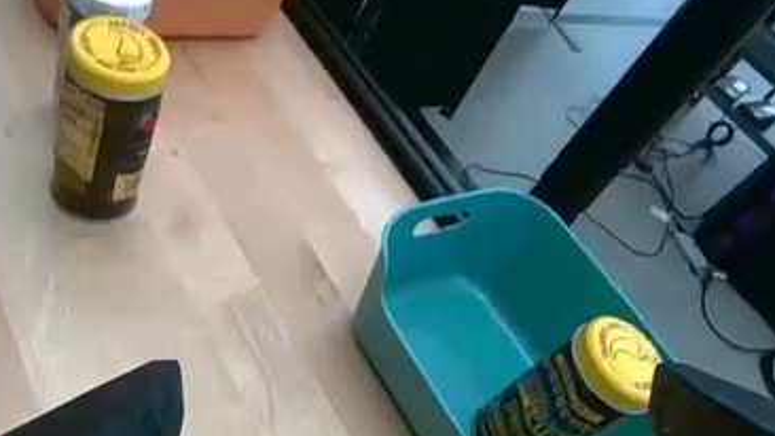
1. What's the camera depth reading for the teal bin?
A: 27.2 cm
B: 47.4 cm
B
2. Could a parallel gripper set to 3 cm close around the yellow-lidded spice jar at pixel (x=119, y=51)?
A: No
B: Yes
A
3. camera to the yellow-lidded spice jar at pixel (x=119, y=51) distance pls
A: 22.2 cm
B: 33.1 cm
B
